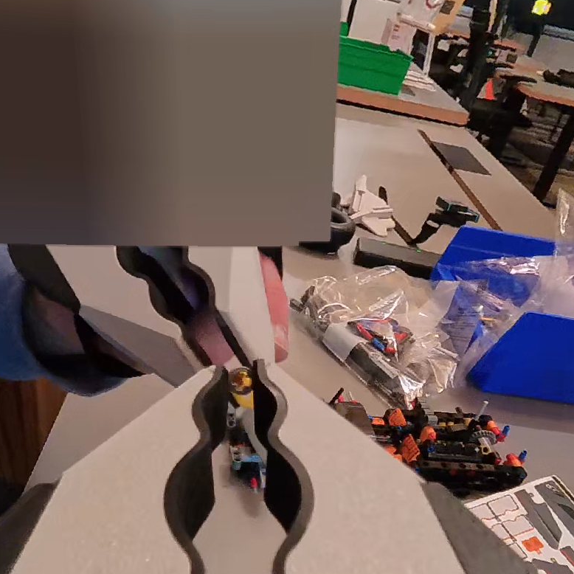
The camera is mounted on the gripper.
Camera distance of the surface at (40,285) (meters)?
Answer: 0.206 meters.
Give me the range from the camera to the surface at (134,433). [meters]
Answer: 0.101 meters.
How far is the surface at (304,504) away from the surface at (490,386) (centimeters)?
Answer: 58.2 centimeters.
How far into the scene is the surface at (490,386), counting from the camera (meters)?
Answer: 0.627 meters.
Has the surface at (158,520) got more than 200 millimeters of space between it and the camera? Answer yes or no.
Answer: No.
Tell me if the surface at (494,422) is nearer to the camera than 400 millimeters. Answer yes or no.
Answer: No.
